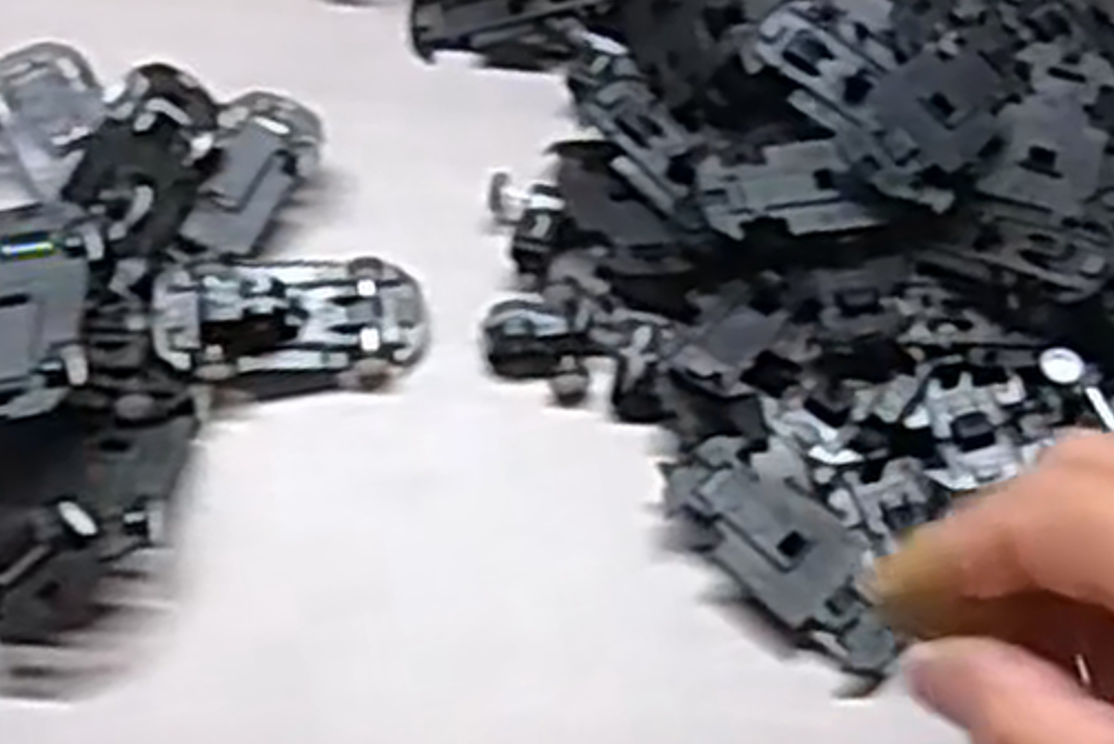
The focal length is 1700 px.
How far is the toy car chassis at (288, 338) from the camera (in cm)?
42.9
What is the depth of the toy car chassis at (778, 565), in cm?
39.8
